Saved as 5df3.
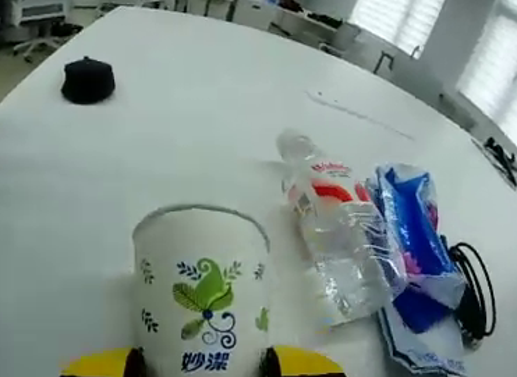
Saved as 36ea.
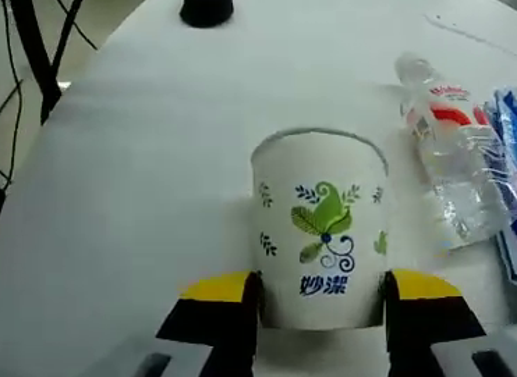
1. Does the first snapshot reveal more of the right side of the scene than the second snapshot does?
yes
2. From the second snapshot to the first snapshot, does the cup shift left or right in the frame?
left
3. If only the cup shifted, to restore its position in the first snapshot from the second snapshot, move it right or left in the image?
left
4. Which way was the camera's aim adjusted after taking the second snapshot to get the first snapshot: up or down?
up
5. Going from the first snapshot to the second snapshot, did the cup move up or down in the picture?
up
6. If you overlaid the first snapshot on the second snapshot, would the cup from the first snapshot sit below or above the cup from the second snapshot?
below
